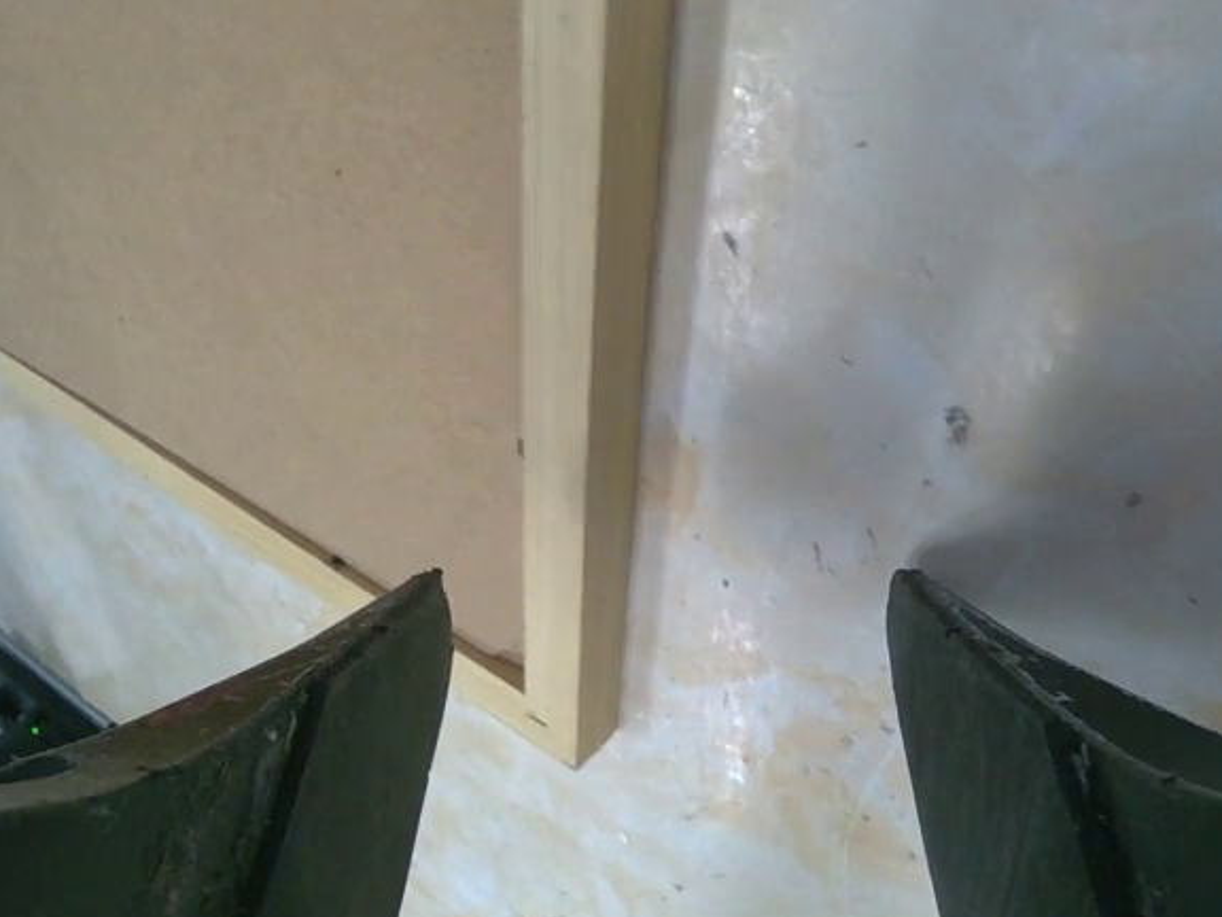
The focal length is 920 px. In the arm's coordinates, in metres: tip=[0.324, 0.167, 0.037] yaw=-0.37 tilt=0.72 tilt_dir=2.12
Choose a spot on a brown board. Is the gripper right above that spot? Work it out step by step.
Brown board: at (164, 153)
Where the gripper would land: (744, 528)
Gap right in the picture ≈ -0.157 m
Gap up in the picture ≈ 0.053 m
Picture right, in the arm's axes = (cos(yaw), sin(yaw)) = (cos(-0.37), sin(-0.37)) = (0.932, -0.362)
Picture up, in the arm's axes = (-sin(yaw), cos(yaw)) = (0.362, 0.932)
Move = gap right * picture right + gap up * picture up = -0.157 * (0.932, -0.362) + 0.053 * (0.362, 0.932) = (-0.127, 0.106) m
Goal = tip + move = (0.324, 0.167) + (-0.127, 0.106) = (0.197, 0.273) m
Distance to move = sqrt((-0.127)^2 + 0.106^2) = 0.165 m
Lined up (within 0.02 m)? 0.165 >= 0.02, so no
